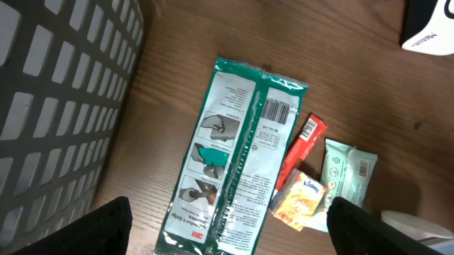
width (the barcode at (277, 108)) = 1.4 inches
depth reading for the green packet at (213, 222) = 12.6 inches
